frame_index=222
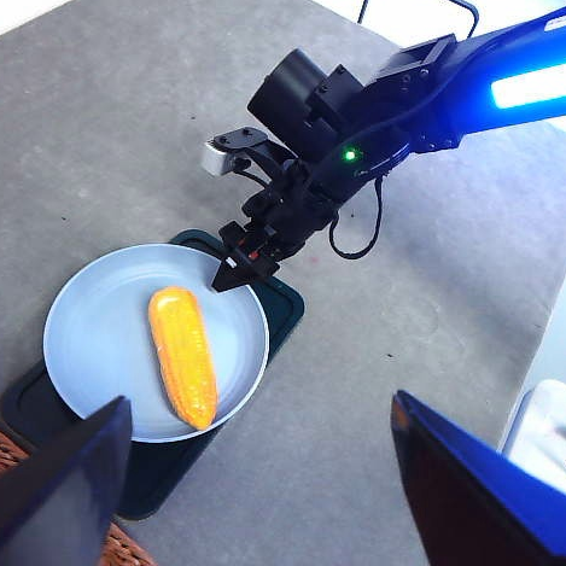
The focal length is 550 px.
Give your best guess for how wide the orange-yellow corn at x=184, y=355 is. 1.9 inches.
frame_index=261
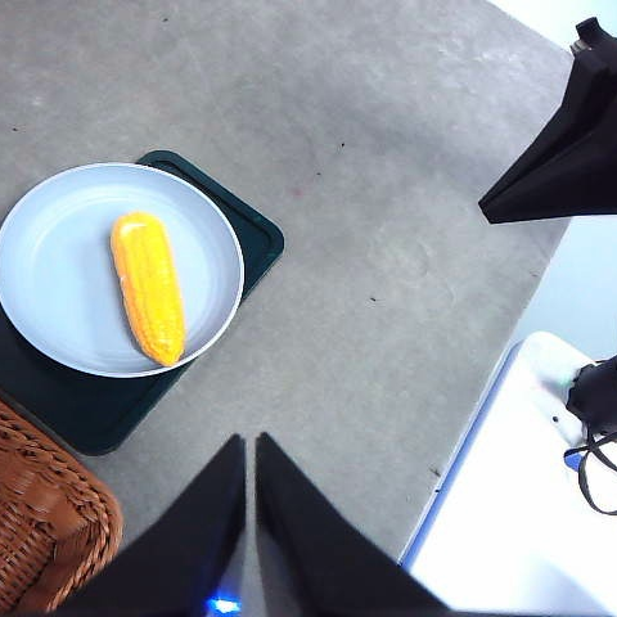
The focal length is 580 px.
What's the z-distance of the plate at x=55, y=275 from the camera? 19.6 inches.
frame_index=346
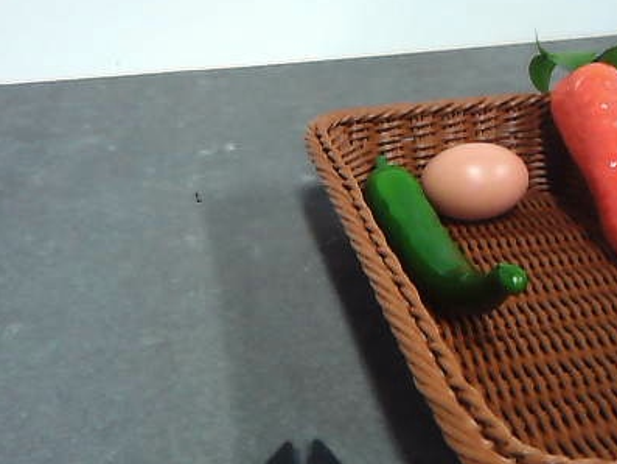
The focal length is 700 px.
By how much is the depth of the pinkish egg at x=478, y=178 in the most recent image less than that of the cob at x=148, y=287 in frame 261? 3.3 inches.
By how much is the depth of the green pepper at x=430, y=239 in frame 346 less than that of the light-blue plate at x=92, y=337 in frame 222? 7.2 inches.
